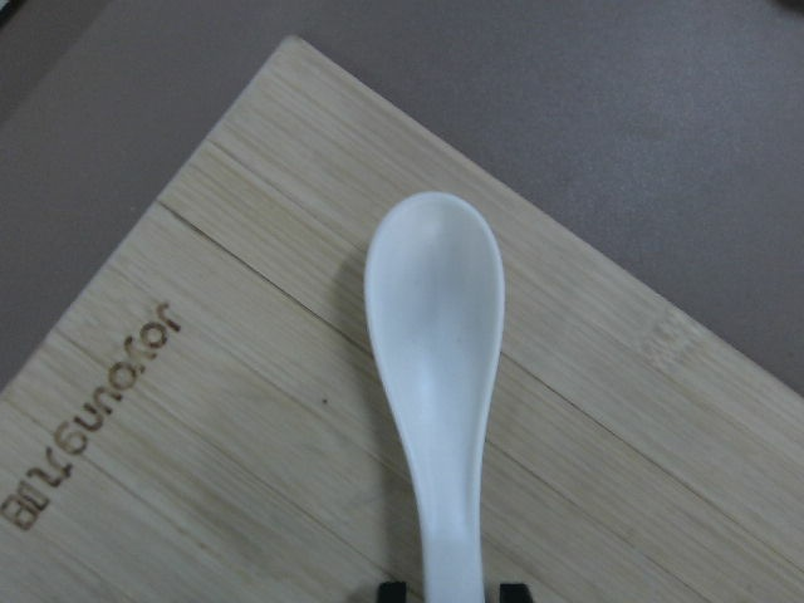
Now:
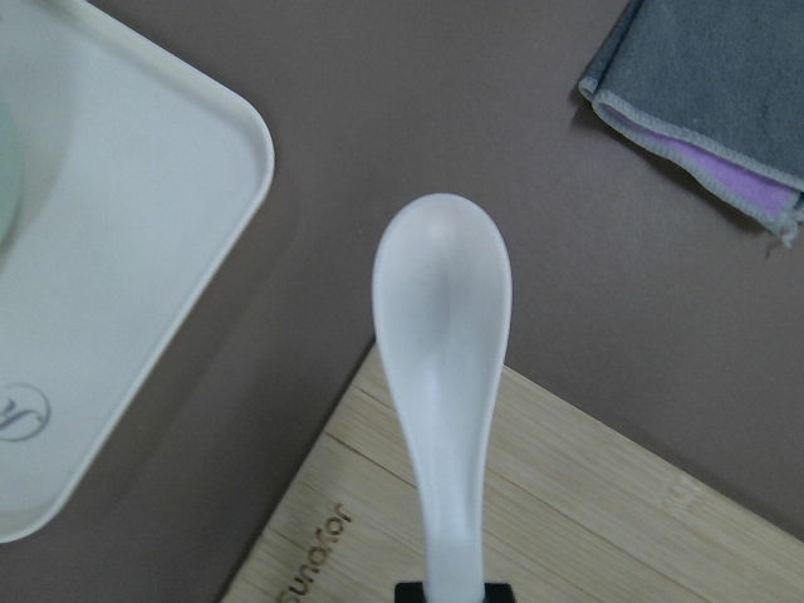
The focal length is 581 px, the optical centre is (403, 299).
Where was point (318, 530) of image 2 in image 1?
[128, 339]
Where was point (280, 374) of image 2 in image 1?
[103, 118]
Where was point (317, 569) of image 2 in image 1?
[119, 395]
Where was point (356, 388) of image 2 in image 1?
[211, 142]
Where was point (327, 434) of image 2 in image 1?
[160, 203]
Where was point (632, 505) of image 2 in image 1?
[598, 345]
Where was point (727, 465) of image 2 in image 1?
[739, 310]
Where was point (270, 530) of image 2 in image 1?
[57, 334]
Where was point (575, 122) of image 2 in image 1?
out of view
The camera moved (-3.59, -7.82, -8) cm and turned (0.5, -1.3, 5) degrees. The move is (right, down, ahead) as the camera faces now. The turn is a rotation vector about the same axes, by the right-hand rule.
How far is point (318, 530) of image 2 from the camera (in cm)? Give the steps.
Same point in image 1: (128, 339)
Lens distortion: small
Corrected for the turn = (128, 339) rotated by (-0.5, 1.3, -5) degrees = (148, 367)
Parallax in x = 148 - 318 = -170 px
Pixels from centre = 148 - 403 = -255 px
Depth = (focal length · move right - pixels from centre · move ahead) / parallax = (581 · (-3.59) - (-255) · (-8)) / (-170) = (-2085.79 - 2040) / (-170) = -4125.79 / (-170) = 24.3 cm
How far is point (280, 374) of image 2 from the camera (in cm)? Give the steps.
Same point in image 1: (103, 118)
Lens distortion: small
Corrected for the turn = (103, 118) rotated by (-0.5, 1.3, -5) degrees = (106, 151)
Parallax in y = 151 - 374 = -223 px
Pixels from centre = 151 - 299 = -148 px
Depth = (focal length · move down - pixels from centre · move ahead) / parallax = (581 · (-7.82) - (-148) · (-8)) / (-223) = (-4543.42 - 1184) / (-223) = -5727.42 / (-223) = 25.7 cm
